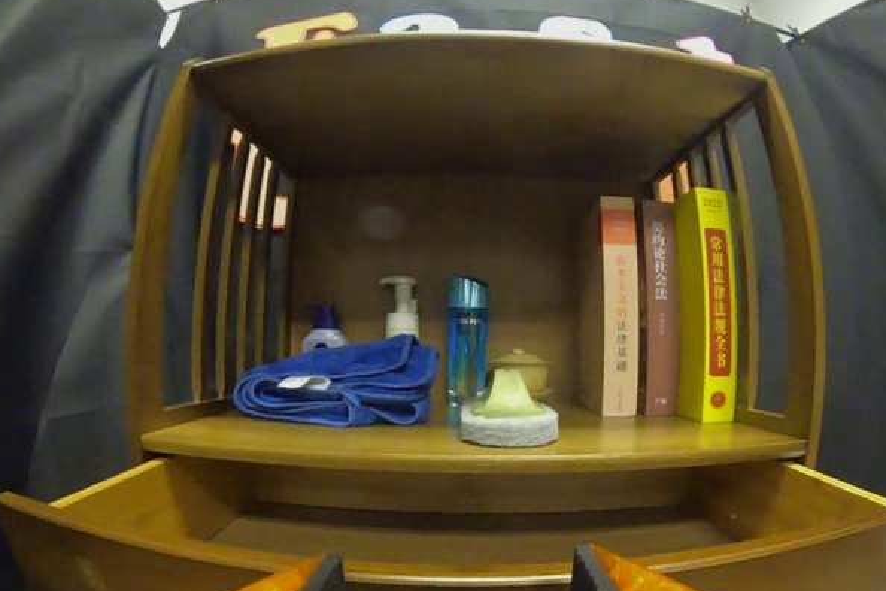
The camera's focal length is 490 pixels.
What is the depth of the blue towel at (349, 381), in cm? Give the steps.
Actual size ≈ 19.6 cm
Opposite edges: (235, 384), (434, 379)
Size in the image = √((434 − 235)² + (384 − 379)²) = 199 px
Distance = focal length × actual size ÷ size in the image = 490 × 19.6 ÷ 199 = 48.3 cm
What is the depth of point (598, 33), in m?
0.96
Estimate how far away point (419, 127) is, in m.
0.51
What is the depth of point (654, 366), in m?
0.50
